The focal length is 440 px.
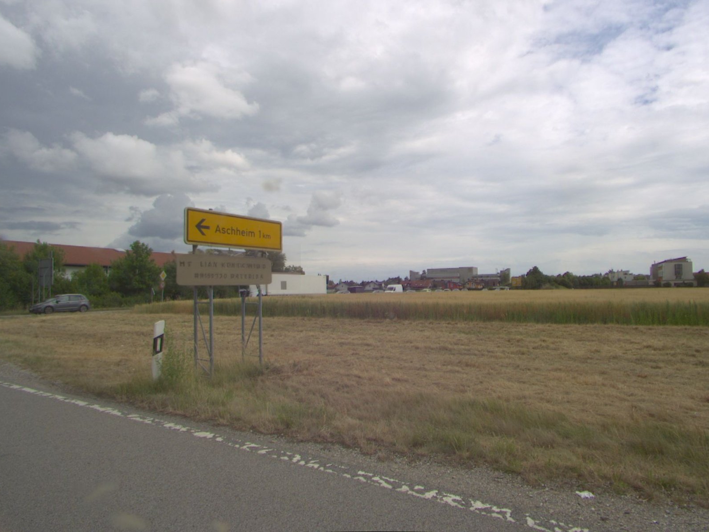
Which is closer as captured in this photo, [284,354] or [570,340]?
[284,354]

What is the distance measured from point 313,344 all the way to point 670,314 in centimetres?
1408

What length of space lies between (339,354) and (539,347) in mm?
5157

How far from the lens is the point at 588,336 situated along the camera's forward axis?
13.6m

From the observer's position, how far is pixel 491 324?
1764cm

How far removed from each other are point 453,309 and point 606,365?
12132 millimetres

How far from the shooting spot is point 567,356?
32.5ft

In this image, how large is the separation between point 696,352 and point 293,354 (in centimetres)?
968

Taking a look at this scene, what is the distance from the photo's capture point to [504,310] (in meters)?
20.0

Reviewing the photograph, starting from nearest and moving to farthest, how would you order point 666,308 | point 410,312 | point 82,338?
point 82,338 < point 666,308 < point 410,312

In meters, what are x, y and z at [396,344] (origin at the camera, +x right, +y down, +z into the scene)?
(1.21, 2.13, 12.27)

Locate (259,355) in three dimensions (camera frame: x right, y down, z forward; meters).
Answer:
(-2.32, 2.13, 10.79)

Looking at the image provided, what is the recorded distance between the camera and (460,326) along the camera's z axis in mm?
17494

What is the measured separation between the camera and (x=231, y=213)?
334 inches

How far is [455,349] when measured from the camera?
1108 cm

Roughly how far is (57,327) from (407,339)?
50.8 feet

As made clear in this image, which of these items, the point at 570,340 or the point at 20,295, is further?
the point at 20,295

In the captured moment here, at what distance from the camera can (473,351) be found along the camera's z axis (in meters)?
10.5

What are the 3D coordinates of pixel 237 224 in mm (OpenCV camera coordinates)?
(-2162, -734, 8207)

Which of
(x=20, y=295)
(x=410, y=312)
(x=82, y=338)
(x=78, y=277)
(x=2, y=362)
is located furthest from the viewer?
(x=78, y=277)

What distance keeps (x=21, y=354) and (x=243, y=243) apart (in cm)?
643

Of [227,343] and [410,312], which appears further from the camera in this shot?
[410,312]

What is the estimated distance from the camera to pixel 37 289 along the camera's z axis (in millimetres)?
45834
